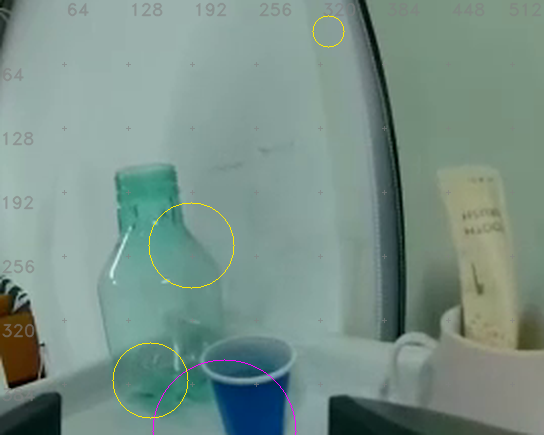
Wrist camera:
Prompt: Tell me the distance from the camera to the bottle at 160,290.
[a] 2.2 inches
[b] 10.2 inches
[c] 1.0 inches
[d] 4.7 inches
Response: b

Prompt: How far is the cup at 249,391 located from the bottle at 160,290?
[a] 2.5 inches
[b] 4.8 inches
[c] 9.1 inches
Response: b

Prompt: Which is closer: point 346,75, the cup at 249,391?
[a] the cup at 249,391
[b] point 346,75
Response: a

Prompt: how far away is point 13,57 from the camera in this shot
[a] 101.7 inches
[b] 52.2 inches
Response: b

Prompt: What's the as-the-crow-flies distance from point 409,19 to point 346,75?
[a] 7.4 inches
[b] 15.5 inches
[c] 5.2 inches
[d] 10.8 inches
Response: c

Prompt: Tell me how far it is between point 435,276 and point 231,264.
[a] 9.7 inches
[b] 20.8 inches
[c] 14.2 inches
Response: a

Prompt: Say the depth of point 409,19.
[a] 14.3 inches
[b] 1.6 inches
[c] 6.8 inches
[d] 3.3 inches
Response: a

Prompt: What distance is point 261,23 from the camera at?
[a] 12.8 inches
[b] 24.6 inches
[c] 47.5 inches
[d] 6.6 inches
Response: a

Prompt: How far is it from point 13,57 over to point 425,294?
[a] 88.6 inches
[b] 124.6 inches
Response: a

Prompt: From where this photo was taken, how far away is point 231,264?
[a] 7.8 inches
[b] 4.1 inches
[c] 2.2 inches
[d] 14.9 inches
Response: d

